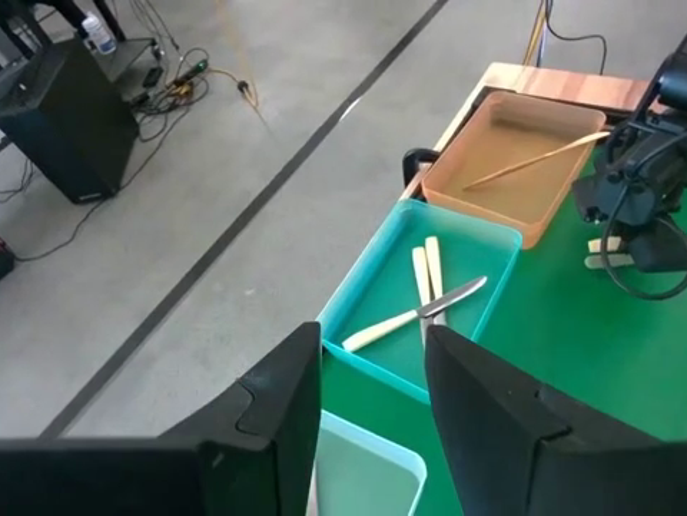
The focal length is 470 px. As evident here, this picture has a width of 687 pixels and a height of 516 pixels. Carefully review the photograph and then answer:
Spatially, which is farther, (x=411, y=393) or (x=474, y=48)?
(x=474, y=48)

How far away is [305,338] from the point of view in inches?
3.79

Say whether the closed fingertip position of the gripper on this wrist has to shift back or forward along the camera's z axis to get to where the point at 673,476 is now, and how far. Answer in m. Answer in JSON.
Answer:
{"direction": "back", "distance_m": 0.070}

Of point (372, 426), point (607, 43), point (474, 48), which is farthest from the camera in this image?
point (474, 48)

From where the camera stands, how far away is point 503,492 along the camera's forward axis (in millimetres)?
69

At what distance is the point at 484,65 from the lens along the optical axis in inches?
92.16

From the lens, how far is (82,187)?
2279 millimetres

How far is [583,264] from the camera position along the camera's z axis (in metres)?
0.637

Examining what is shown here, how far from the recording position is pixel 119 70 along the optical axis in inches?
115.14

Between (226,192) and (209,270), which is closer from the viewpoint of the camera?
(209,270)

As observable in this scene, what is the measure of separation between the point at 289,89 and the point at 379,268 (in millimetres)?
2148

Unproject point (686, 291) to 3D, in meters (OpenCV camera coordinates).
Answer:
(0.428, 0.042, 0.584)

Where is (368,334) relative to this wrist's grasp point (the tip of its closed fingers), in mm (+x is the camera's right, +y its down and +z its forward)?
(26, 84, 521)

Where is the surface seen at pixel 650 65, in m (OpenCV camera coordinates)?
(1.333, -0.836, 2.036)

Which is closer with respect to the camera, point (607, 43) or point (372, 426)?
point (372, 426)

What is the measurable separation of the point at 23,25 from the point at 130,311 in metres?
2.024

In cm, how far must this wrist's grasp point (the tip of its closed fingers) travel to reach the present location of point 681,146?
47.7

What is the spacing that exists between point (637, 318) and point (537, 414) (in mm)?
614

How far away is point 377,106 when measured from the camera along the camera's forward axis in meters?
2.333

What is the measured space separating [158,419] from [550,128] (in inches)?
58.46

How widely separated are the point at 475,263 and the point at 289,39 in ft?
8.825

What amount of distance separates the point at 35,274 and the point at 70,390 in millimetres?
732

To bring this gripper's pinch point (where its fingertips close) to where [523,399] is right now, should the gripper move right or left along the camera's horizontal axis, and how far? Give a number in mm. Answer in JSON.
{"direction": "right", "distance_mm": 20}

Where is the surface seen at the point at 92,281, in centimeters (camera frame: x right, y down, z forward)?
(-112.7, 10.6, 203.9)

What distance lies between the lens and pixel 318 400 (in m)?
0.095

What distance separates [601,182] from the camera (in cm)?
49.5

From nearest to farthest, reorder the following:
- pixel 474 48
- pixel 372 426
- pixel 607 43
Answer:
pixel 372 426, pixel 607 43, pixel 474 48
